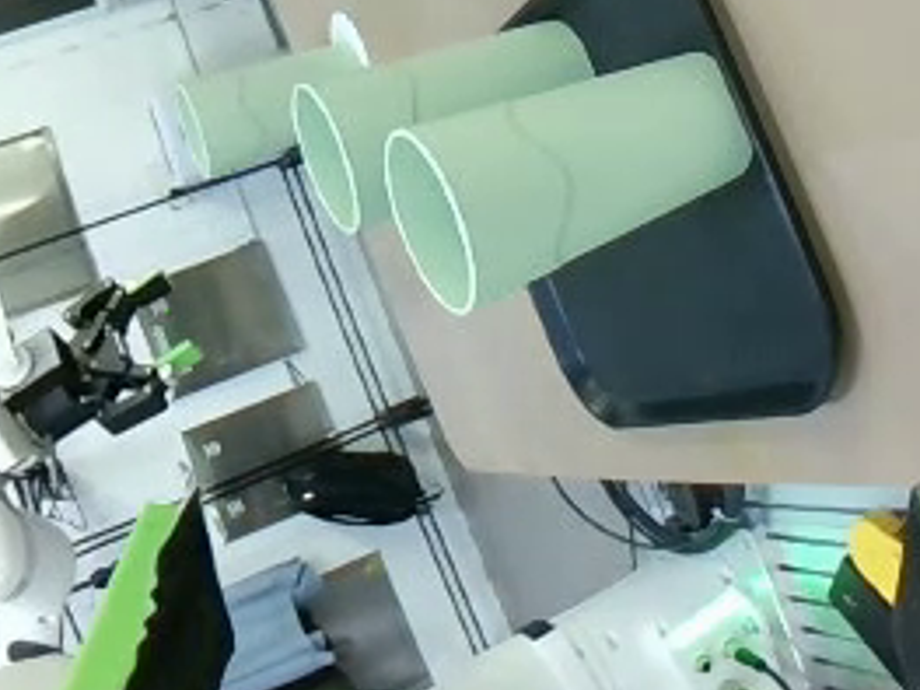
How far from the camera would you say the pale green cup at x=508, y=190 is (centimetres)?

The camera is 53.1 centimetres from the pale green cup at x=508, y=190.

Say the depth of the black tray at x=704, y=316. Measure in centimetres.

It's roughly 69.5 centimetres from the lens.

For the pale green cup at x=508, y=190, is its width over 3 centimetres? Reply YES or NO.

YES

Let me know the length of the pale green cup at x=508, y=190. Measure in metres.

Roughly 0.167 metres.

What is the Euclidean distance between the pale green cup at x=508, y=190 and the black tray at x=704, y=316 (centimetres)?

Best guess: 20.8 centimetres.

